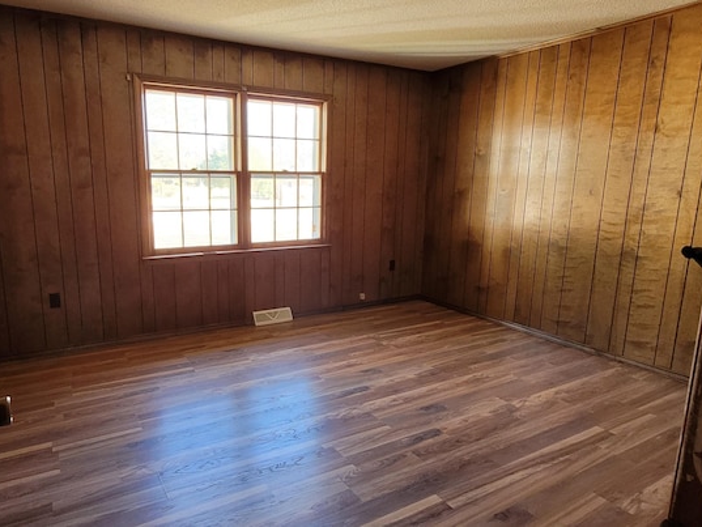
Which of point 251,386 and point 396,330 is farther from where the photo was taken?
point 396,330

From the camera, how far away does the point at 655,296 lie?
3430 millimetres

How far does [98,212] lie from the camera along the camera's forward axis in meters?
3.65

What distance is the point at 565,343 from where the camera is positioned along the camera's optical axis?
4020 millimetres

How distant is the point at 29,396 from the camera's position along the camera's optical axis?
287 cm

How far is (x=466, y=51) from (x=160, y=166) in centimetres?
291

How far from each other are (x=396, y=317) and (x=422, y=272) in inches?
37.0

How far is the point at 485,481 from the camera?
7.13ft

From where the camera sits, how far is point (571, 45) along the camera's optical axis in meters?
3.79

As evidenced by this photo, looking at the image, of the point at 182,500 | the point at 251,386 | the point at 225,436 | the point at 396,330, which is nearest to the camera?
the point at 182,500

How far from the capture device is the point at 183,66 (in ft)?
12.4

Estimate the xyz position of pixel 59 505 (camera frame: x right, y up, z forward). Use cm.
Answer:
(-124, -103, 193)

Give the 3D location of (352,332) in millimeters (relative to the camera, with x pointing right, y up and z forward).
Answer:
(9, -637, 4239)

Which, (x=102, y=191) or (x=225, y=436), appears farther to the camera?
(x=102, y=191)

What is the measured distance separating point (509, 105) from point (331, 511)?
3799 mm

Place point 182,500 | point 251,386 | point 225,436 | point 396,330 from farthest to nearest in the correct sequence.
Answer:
point 396,330, point 251,386, point 225,436, point 182,500

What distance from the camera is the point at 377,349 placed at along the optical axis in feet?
12.5

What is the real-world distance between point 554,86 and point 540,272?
1.60 meters

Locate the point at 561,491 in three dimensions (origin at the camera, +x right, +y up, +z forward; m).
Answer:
(0.96, -1.04, 2.13)

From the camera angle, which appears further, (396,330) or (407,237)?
(407,237)

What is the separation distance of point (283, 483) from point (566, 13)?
11.4ft

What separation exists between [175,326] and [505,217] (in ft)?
10.6

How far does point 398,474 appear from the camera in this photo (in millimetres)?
2206
